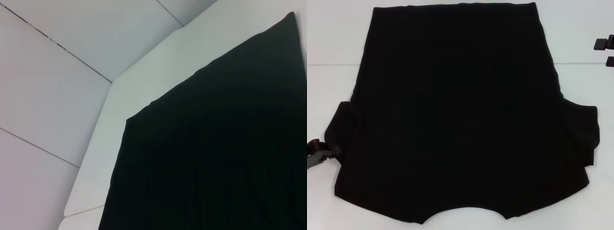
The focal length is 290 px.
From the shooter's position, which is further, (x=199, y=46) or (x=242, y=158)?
(x=199, y=46)

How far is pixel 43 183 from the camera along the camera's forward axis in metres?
0.934

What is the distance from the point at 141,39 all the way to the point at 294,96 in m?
0.722

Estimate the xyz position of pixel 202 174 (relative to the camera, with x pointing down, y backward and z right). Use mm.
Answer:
(102, -510, 81)

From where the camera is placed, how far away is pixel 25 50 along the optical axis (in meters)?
1.041

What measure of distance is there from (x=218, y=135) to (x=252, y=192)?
0.144 m

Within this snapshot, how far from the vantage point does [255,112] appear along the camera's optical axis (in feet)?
1.610

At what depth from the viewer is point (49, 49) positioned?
1.104m

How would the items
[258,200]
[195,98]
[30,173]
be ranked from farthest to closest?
[30,173] → [195,98] → [258,200]

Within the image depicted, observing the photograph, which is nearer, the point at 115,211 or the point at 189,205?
the point at 189,205

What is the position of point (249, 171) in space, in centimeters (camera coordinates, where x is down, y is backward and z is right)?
(8.3, -43.7, 13.8)

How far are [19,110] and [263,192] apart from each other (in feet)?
2.709

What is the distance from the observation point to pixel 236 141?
0.489 meters

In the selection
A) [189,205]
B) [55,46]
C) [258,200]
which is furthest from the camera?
[55,46]

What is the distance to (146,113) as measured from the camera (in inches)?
32.43

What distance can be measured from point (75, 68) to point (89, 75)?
66mm

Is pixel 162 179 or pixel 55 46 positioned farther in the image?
pixel 55 46

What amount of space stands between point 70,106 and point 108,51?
0.256m

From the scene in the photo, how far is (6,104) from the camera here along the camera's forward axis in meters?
0.937

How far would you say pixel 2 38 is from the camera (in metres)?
0.997

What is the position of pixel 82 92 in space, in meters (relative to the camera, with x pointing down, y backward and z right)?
(-0.093, -1.152, -0.293)

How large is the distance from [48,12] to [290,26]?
0.811 meters

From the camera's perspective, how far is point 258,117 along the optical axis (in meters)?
0.479
